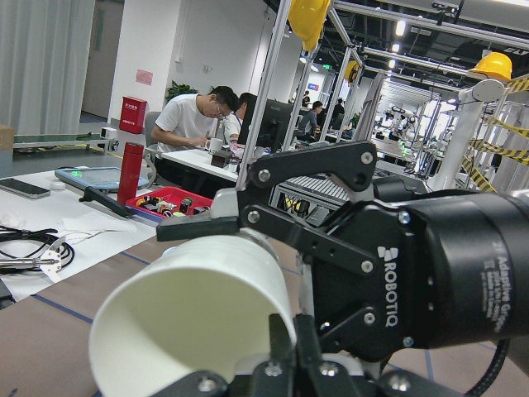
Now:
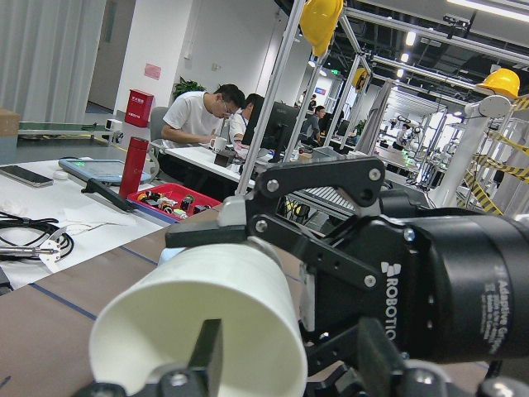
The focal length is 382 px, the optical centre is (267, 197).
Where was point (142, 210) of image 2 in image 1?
[141, 215]
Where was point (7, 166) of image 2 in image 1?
[3, 180]
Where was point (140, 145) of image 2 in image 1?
[135, 150]
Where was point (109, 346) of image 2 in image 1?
moved
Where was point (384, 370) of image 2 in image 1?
moved
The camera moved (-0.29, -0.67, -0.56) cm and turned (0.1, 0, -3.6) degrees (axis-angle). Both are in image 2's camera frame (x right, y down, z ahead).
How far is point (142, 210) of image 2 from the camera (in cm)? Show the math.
Match in image 1: (141, 215)
Lens distortion: small
Corrected for the turn = (141, 215) rotated by (-0.1, 0, 3.6) degrees = (140, 208)
Parallax in x = 140 - 142 = -2 px, too small to triangulate
Depth ≈ 127.8 cm
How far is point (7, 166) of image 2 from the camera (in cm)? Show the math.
Match in image 1: (3, 180)
Lens distortion: small
Corrected for the turn = (3, 180) rotated by (-0.1, 0, 3.6) degrees = (5, 164)
Parallax in x = 5 - 7 = -2 px, too small to triangulate
Depth ≈ 123.4 cm
